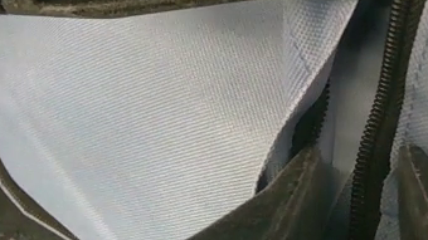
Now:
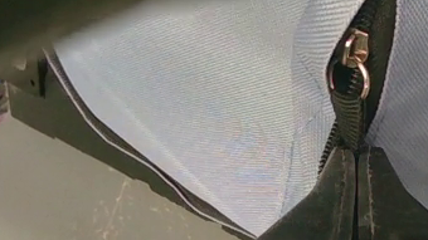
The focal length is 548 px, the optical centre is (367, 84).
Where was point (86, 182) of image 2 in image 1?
out of view
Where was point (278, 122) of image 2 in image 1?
out of view
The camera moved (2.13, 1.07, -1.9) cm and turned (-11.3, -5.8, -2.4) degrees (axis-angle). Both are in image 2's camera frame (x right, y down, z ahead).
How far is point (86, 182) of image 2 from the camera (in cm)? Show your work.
Same point in image 1: out of view, so can't triangulate
Depth by eye ≈ 52.7 cm
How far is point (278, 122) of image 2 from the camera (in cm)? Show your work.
Same point in image 1: out of view, so can't triangulate
Depth by eye ≈ 21.3 cm
